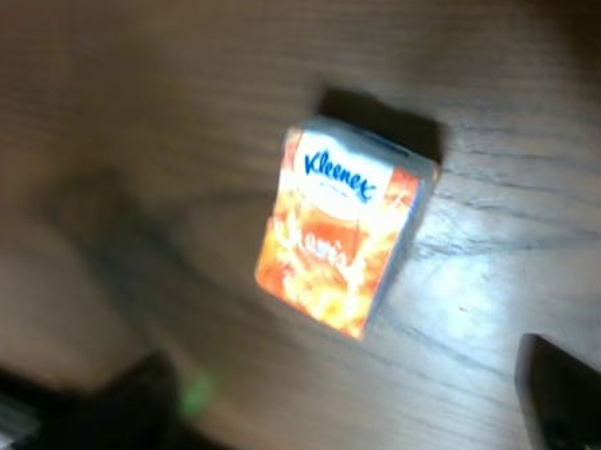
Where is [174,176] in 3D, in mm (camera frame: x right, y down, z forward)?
(-63, -24, 226)

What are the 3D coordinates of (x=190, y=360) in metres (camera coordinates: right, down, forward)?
(-0.068, 0.085, 0.278)

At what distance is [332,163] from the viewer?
5.99 inches

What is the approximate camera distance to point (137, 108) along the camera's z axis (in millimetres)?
219

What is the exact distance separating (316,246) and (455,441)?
0.127 metres

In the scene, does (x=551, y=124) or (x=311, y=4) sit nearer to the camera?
(x=551, y=124)

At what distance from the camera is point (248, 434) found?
28.1 centimetres

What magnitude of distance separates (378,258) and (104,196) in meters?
0.174

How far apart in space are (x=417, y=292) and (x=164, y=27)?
16.0cm

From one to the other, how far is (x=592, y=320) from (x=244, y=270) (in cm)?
15.7

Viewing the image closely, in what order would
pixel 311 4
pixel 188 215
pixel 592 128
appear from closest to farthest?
pixel 592 128, pixel 311 4, pixel 188 215

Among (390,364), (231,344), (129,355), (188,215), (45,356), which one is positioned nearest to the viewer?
(390,364)

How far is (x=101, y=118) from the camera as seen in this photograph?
0.234 metres

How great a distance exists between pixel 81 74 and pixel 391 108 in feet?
0.532

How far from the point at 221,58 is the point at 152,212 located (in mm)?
96

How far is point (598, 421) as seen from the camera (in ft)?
0.209

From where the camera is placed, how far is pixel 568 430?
7.5cm

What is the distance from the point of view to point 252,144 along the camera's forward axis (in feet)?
0.646

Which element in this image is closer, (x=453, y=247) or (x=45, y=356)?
(x=453, y=247)

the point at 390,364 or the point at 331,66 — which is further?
the point at 390,364

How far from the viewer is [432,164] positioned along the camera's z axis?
16.0 centimetres

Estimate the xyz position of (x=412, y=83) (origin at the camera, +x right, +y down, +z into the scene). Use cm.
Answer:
(4.1, -5.1, 15.6)

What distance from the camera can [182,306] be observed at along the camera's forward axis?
0.859 feet
